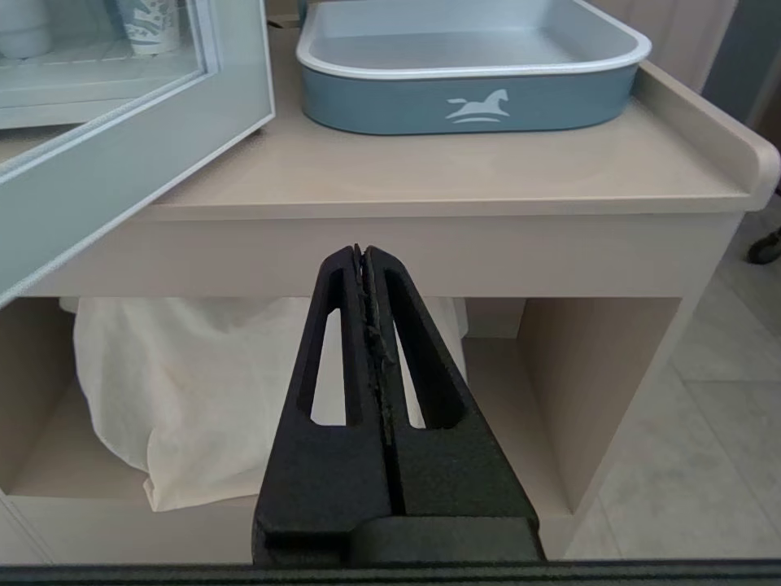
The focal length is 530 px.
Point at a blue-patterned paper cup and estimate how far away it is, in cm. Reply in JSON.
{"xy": [161, 31], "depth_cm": 54.8}
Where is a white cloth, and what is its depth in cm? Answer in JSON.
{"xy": [182, 359], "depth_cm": 68.6}
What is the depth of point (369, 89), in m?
0.48
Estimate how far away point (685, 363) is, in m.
1.39
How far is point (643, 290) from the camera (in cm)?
46.3
